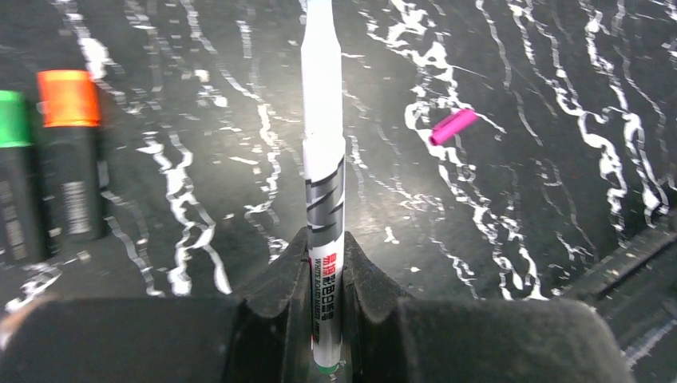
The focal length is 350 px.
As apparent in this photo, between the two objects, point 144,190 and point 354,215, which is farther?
point 354,215

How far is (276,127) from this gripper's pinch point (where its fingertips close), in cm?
13.0

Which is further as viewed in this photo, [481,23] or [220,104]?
[481,23]

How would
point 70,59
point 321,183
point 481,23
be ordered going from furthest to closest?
point 481,23 → point 70,59 → point 321,183

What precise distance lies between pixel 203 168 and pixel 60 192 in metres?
0.089

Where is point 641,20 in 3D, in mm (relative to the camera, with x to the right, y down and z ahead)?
(291, -164, 322)

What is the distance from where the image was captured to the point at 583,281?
317 millimetres

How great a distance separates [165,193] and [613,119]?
39.3cm

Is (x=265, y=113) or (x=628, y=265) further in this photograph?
(x=628, y=265)

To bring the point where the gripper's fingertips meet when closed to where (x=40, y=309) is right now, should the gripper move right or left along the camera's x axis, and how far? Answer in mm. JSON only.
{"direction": "left", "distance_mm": 26}

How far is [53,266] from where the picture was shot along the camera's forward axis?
0.225 m

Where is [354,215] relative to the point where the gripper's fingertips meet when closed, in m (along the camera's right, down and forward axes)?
(0.020, -0.002, 0.119)

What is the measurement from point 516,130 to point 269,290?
288 millimetres

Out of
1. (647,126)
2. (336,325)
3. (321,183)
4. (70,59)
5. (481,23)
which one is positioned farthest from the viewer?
(647,126)

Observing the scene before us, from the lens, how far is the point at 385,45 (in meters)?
0.269

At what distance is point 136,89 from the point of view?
23.3 centimetres

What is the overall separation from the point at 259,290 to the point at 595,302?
1.211ft

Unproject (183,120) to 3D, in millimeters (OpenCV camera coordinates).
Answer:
(-104, -52, 240)

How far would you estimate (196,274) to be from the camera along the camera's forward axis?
0.803 feet

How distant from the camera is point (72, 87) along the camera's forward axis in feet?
0.692

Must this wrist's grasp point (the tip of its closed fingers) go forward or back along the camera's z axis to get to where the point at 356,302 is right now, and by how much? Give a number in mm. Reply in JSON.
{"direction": "back", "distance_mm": 74}

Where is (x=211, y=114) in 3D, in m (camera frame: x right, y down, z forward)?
(-0.086, -0.057, 0.244)

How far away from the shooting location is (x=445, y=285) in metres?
0.286

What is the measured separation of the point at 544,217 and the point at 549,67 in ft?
0.436

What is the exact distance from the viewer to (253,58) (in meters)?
0.249

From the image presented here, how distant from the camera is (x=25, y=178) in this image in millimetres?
211
